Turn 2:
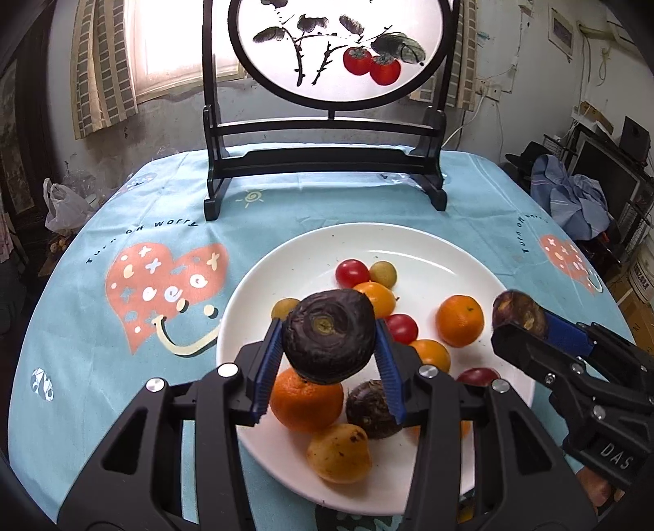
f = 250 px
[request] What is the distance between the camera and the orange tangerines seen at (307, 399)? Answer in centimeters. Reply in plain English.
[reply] 12.5 centimeters, roughly.
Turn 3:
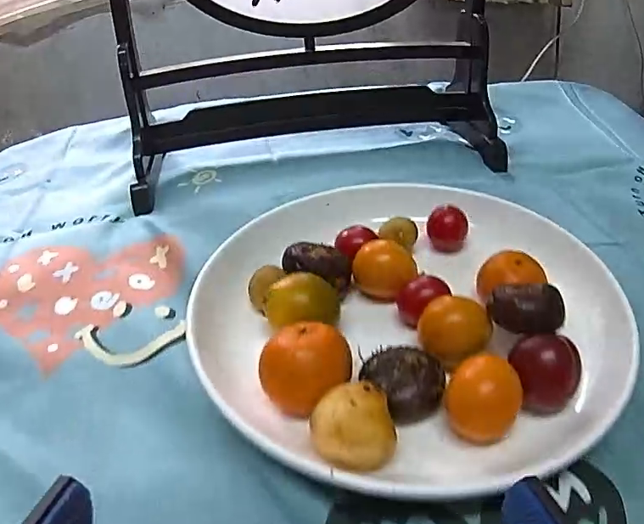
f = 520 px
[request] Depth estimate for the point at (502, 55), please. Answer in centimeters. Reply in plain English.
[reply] Estimated at 109.8 centimeters.
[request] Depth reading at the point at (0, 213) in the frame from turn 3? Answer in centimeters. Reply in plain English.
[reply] Approximately 45.7 centimeters.
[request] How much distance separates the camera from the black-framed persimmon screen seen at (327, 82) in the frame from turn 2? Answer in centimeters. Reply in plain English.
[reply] 28.2 centimeters or so.
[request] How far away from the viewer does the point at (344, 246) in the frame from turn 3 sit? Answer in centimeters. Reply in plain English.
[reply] Maybe 34.0 centimeters.
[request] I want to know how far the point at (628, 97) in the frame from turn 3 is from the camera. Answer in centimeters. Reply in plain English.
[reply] Maybe 119.6 centimeters.
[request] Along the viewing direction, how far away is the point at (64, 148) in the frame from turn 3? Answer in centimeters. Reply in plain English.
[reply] Looks like 59.8 centimeters.
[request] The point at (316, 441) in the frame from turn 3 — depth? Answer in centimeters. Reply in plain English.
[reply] Close to 21.5 centimeters.
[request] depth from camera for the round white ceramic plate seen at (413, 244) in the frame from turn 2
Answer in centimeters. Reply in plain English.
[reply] I'd estimate 25.3 centimeters.
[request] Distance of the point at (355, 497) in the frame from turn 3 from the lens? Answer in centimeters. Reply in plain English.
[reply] Its depth is about 21.8 centimeters.
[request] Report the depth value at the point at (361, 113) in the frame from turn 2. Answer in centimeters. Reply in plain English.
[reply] Estimated at 85.7 centimeters.
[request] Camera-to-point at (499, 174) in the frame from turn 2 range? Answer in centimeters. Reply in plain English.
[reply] Around 47.6 centimeters.
